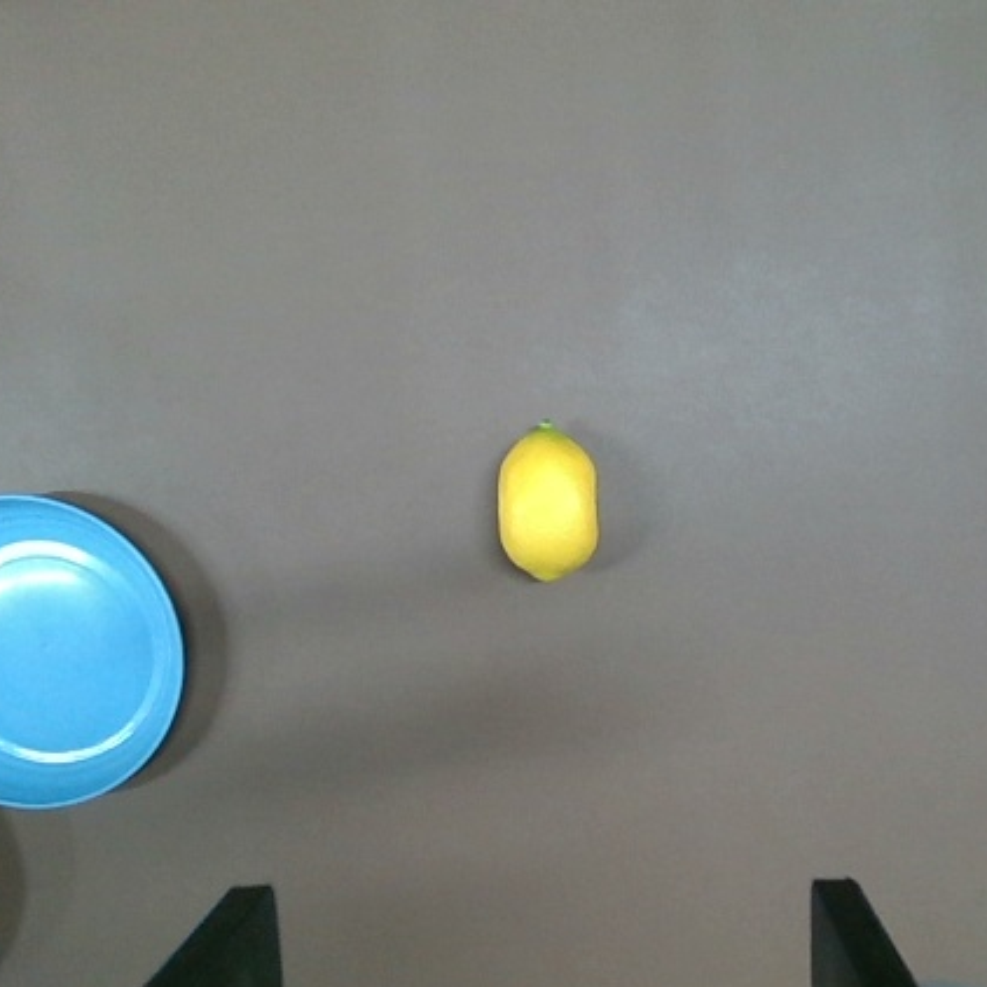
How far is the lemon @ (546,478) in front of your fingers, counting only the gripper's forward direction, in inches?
The axial distance from the jaws to the lemon @ (546,478) is 14.1 in.
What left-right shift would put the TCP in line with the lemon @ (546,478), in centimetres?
The lateral shift required before the jaws line up with the lemon @ (546,478) is 2.0 cm left.
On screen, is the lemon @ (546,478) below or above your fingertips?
In the photo, the lemon @ (546,478) is above the fingertips.
